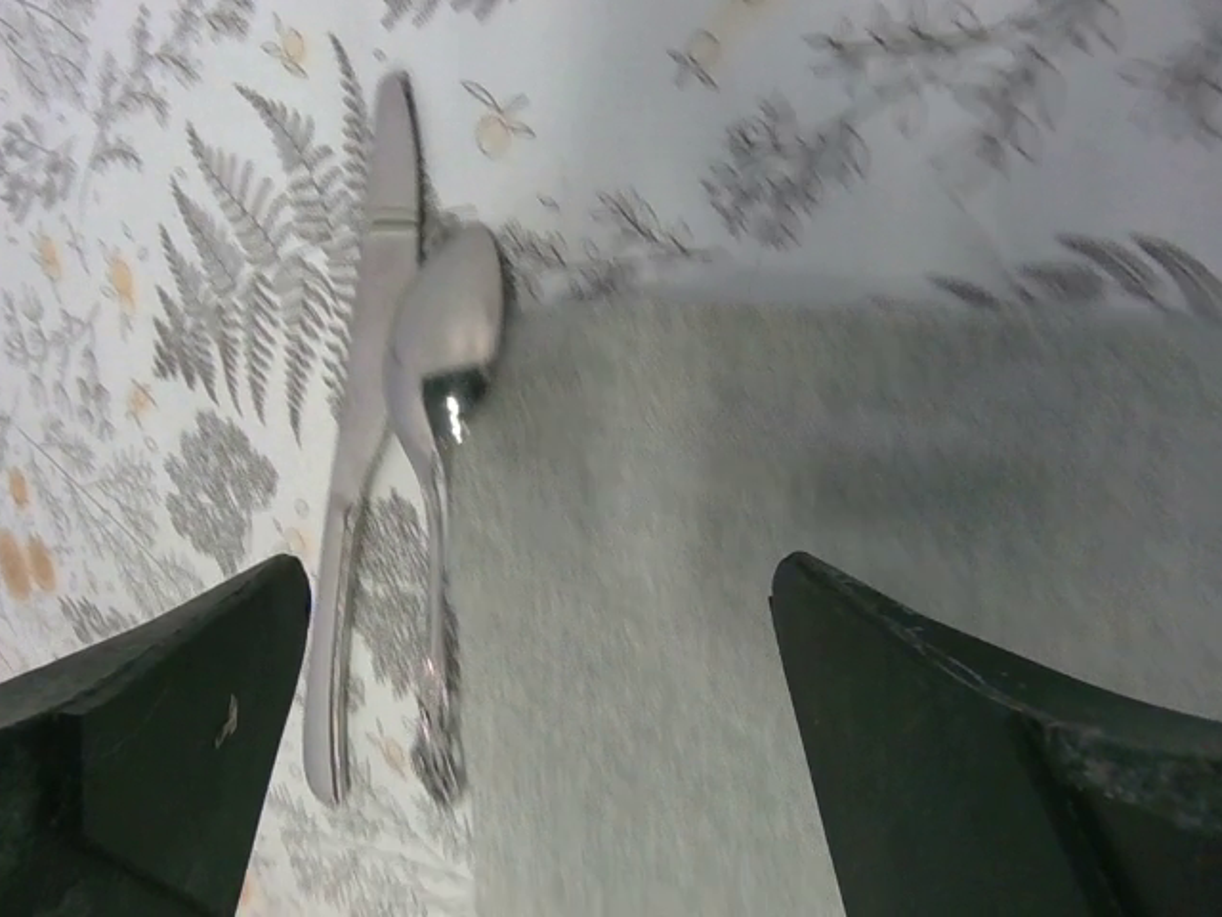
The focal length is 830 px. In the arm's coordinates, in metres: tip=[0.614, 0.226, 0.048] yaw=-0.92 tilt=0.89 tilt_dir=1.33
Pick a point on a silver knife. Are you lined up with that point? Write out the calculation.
Silver knife: pixel (365, 383)
Where the gripper would land, going straight down: (650, 521)
Gap right in the image ~ -0.085 m
Gap up in the image ~ 0.024 m
Image right, in the arm's axes = (cos(yaw), sin(yaw)) = (cos(-0.92), sin(-0.92)) = (0.606, -0.796)
Image up, in the arm's axes = (-sin(yaw), cos(yaw)) = (0.796, 0.606)
Move = gap right * image right + gap up * image up = -0.085 * (0.606, -0.796) + 0.024 * (0.796, 0.606) = (-0.032, 0.082) m
New position = tip + move = (0.614, 0.226) + (-0.032, 0.082) = (0.582, 0.308) m
Distance to move = sqrt((-0.032)**2 + 0.082**2) = 0.088 m
Lined up (within 0.02 m)? 0.088 >= 0.02, so no
